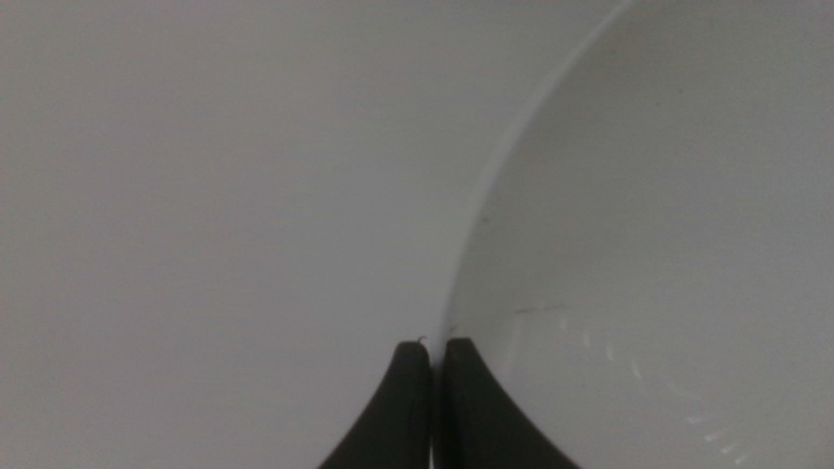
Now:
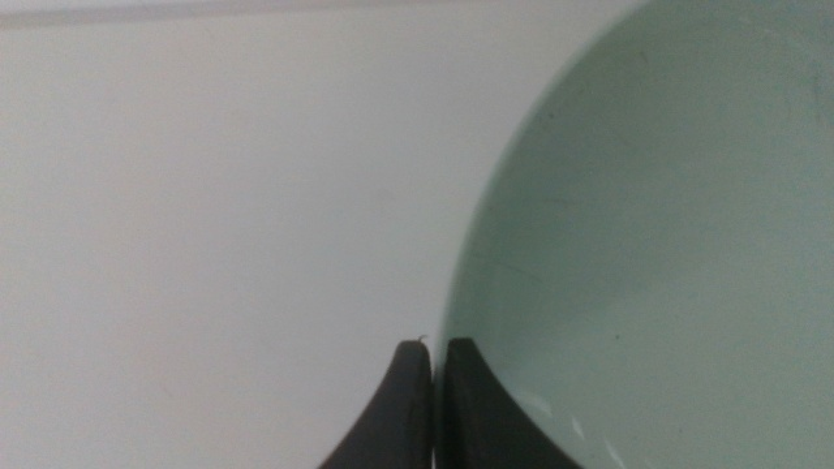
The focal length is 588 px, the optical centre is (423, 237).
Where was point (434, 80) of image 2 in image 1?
out of view
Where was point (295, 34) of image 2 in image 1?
out of view
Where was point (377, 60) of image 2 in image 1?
out of view
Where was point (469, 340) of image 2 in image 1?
on the gripper
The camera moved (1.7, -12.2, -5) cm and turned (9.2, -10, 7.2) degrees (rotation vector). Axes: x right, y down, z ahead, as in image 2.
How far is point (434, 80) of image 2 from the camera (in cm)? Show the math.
Match in image 1: out of view, so can't triangulate
Depth by eye ≈ 34.0 cm
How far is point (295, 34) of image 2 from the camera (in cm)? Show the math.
Match in image 1: out of view, so can't triangulate
Depth by eye ≈ 33.6 cm
